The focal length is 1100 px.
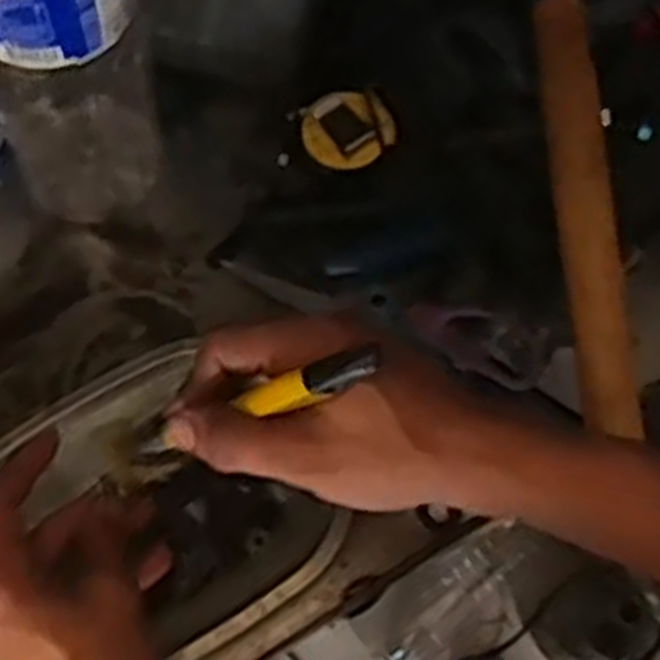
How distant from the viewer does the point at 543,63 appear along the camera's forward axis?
0.61 meters

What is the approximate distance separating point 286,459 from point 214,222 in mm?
257

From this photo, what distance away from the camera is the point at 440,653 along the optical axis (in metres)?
1.39

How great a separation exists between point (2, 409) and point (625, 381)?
341mm

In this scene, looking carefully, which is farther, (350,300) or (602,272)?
(350,300)

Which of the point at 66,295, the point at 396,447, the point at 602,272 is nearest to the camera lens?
the point at 396,447

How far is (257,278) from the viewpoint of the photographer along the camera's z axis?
646 millimetres

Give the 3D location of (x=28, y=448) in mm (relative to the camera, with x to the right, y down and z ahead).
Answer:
(-145, 57, 518)

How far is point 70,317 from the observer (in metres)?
0.64

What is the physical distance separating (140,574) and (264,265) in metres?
0.20

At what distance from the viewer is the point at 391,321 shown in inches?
23.93

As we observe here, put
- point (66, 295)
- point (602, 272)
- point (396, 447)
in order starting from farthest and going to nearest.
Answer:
point (66, 295) > point (602, 272) > point (396, 447)

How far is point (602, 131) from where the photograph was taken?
600 millimetres

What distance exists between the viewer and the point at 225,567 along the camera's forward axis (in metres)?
0.60

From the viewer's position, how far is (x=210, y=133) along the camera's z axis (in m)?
0.67

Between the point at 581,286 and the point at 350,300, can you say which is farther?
the point at 350,300

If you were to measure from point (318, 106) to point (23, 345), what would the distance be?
0.751ft

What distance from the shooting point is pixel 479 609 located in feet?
4.58

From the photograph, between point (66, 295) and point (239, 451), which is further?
point (66, 295)

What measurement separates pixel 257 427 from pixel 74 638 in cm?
11.7

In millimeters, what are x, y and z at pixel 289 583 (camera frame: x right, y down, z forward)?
(-21, 132, 572)

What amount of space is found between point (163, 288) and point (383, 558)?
0.20 metres

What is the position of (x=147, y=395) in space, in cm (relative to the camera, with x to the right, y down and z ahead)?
(-10.2, 3.7, 61.0)
